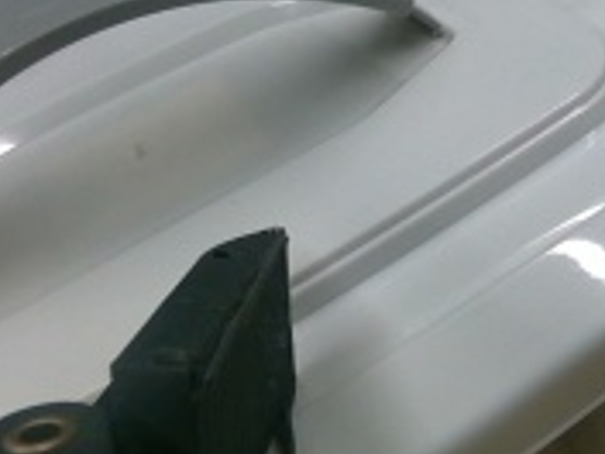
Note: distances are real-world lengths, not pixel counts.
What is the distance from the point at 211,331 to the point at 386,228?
0.048m

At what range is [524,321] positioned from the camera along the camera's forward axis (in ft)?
0.302

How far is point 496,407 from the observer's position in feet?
0.283

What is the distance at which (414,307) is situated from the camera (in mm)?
102

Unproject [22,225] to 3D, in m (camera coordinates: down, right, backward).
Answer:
(0.000, -0.053, -0.156)

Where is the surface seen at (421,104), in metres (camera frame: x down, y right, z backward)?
(-0.024, 0.024, -0.147)

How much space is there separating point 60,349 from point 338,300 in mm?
44

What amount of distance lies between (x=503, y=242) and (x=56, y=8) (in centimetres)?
6.9

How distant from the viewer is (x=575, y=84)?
5.19 inches

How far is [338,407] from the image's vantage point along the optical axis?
93 mm

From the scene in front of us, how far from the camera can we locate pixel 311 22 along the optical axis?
181 millimetres

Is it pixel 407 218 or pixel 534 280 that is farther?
pixel 407 218

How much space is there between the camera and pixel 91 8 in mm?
105

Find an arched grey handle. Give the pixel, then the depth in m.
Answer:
(56,1), 0.107 m

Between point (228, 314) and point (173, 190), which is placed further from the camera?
point (173, 190)

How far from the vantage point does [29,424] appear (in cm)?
6.8

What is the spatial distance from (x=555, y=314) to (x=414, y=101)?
69 millimetres
